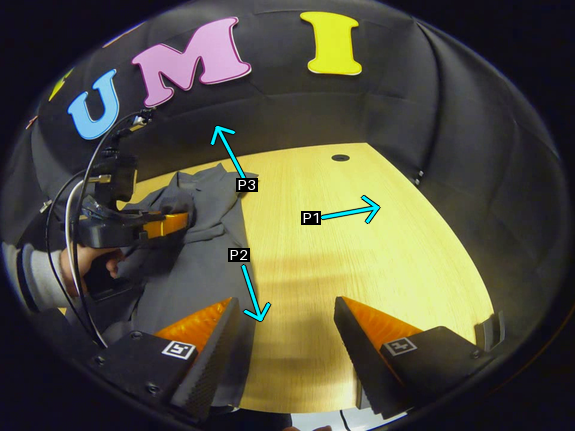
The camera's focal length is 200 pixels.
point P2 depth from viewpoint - 7.6 inches
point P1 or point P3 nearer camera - point P1
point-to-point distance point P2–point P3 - 23.8 inches
